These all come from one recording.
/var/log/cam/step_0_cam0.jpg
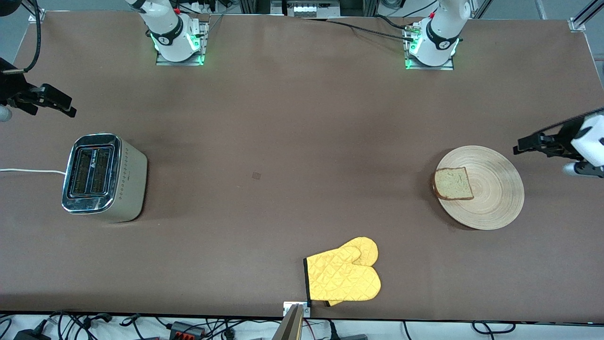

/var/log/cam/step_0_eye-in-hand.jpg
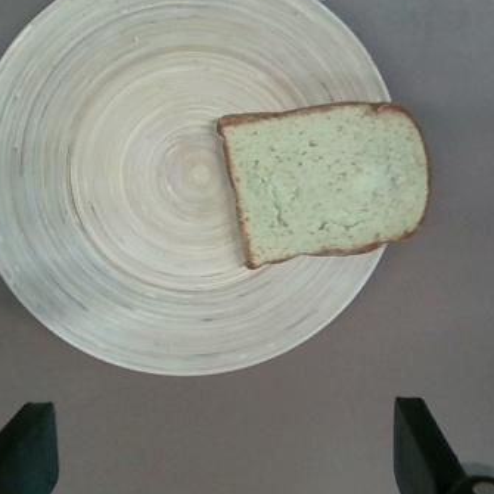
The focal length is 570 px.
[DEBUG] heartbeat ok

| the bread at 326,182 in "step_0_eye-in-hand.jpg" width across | 13.9 centimeters |
